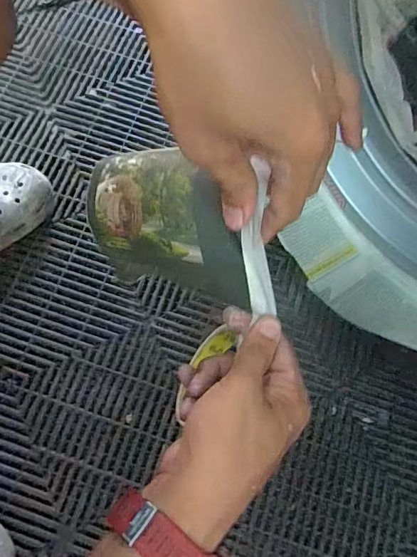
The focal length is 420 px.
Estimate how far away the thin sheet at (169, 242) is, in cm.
32.3
